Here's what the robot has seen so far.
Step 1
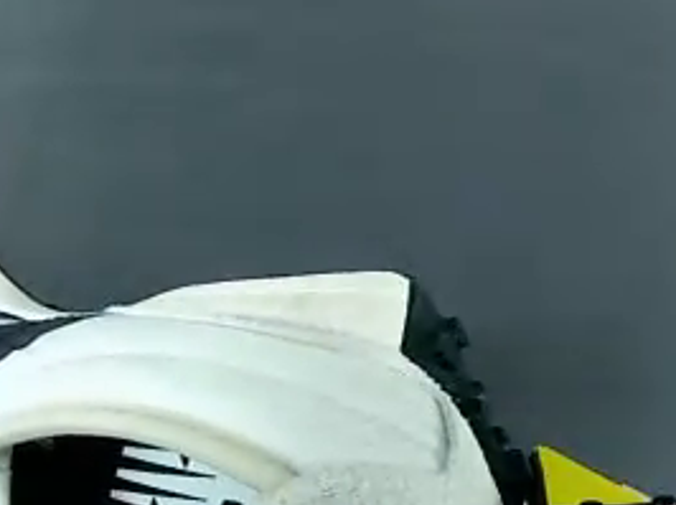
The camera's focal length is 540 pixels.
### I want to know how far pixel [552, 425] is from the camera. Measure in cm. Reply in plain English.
The camera sees pixel [552, 425] at a depth of 39.4 cm.

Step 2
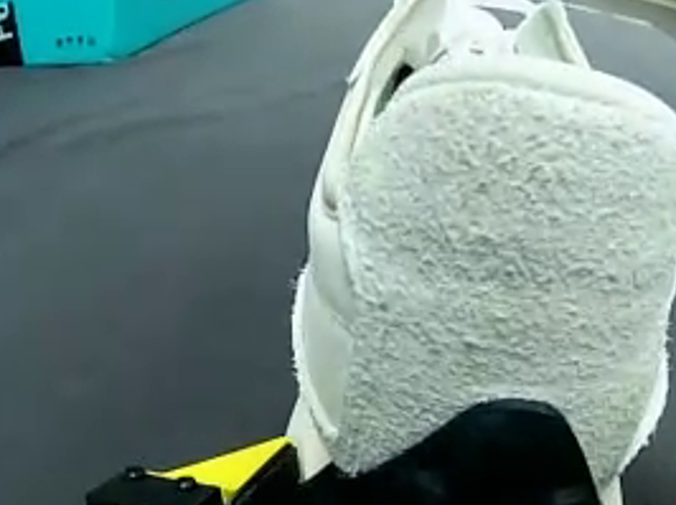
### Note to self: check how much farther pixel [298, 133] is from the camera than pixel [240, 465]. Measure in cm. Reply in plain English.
From the camera, pixel [298, 133] is more distant than pixel [240, 465] by 22.6 cm.

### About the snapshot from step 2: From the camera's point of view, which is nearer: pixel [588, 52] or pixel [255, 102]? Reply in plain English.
From the camera's viewpoint, the closer of pixel [588, 52] and pixel [255, 102] is pixel [255, 102].

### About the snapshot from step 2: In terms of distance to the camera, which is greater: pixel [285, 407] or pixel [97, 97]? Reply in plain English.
Of pixel [285, 407] and pixel [97, 97], the one farther from the camera is pixel [97, 97].

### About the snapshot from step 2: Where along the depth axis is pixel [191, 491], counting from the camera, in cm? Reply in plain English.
The camera sees pixel [191, 491] at a depth of 7.4 cm.

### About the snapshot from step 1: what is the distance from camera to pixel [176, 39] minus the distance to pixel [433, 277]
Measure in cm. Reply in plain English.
Pixel [176, 39] is farther from the camera than pixel [433, 277] by 8.0 cm.

